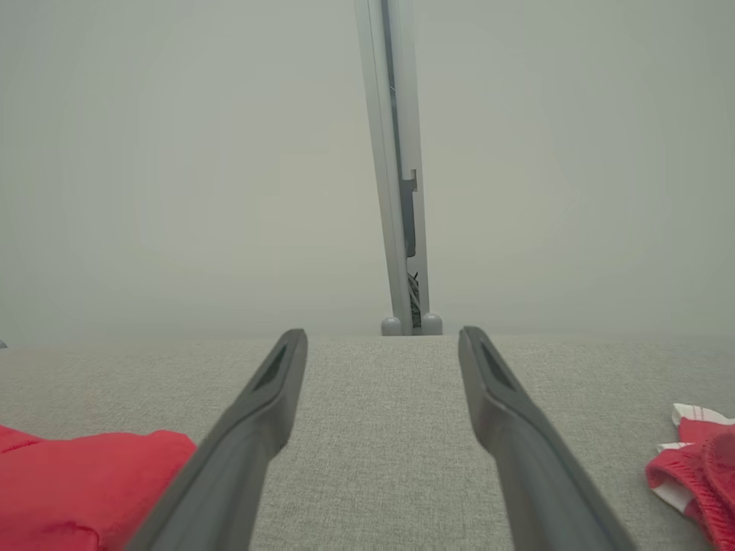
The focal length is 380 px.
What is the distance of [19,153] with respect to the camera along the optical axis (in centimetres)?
71.8

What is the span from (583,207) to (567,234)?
0.048m

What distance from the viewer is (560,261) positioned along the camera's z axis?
62.9 centimetres

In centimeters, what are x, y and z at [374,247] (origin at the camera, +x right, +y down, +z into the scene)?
(1.1, -4.9, 68.4)

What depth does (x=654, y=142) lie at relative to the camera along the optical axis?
21.31 inches

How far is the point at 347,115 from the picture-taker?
2.017 ft

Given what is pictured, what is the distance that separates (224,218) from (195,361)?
1.170ft

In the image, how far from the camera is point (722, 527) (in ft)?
0.519

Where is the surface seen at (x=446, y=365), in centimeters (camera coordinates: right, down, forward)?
(7.5, 8.6, 35.1)

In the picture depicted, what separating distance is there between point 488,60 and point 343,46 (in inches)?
8.33

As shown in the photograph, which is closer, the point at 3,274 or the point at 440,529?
the point at 440,529

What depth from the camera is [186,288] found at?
77.1cm

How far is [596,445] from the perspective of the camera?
238mm

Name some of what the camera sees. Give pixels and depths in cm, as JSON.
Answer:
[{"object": "garment", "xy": [18, 483], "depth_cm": 22.5}]

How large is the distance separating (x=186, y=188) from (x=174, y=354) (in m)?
0.368

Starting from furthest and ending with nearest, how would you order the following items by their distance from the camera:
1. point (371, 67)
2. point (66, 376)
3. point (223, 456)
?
point (371, 67) > point (66, 376) > point (223, 456)

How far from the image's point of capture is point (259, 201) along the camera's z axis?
2.248 ft

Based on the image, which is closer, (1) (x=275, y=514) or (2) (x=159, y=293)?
(1) (x=275, y=514)
